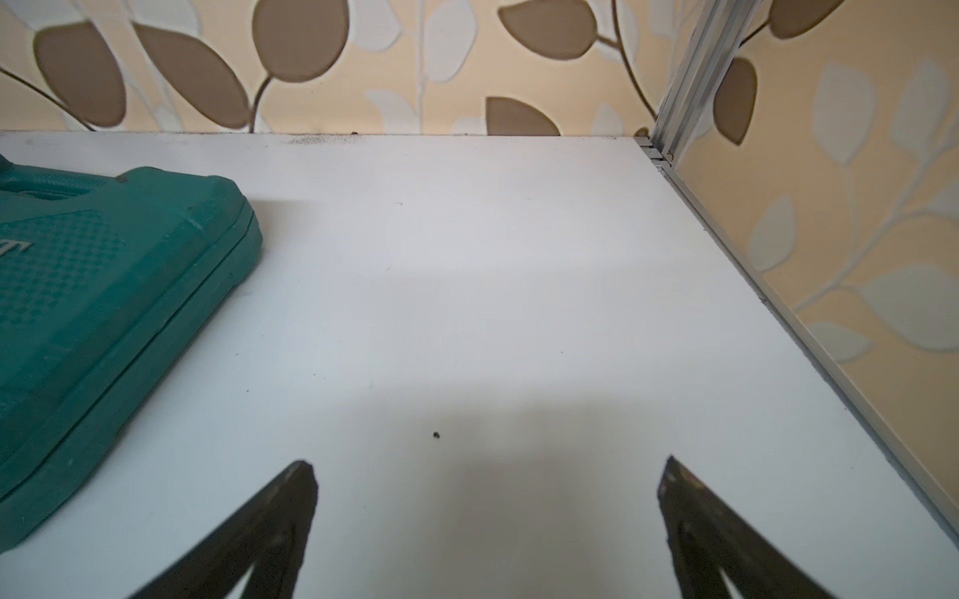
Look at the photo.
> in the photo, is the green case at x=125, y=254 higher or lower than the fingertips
Higher.
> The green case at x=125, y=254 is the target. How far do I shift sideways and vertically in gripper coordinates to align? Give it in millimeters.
Left 184 millimeters; up 29 millimeters.
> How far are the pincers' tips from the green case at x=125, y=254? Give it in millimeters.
209 millimeters.
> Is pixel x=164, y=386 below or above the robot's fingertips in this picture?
Above.
